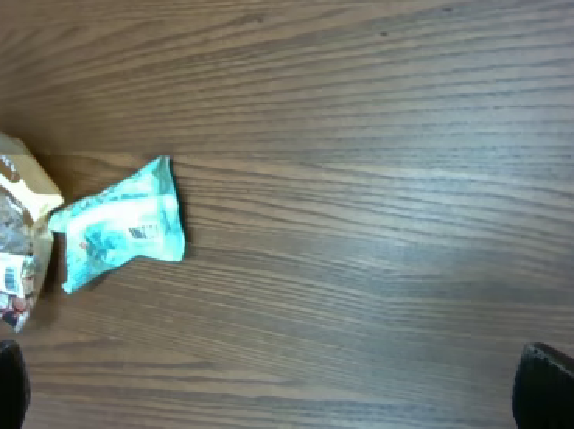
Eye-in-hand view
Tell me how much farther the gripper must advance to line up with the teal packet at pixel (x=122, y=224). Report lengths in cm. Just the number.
27.8
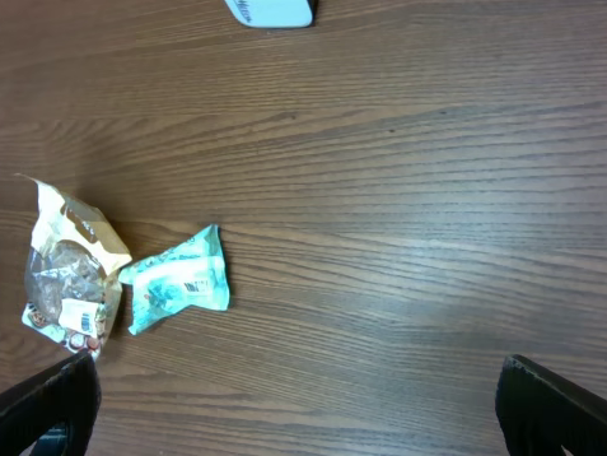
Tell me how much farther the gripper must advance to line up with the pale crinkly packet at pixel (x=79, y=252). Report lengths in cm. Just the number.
31.6
